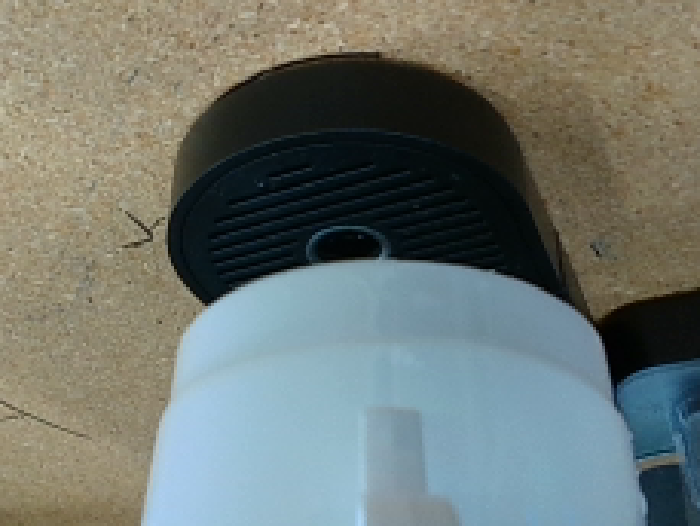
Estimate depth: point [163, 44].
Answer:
0.271m.
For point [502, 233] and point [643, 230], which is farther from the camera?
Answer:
Point [643, 230].
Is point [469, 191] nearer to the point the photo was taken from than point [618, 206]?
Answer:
Yes.
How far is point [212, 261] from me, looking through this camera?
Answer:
0.309m.
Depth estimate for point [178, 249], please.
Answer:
0.303m.
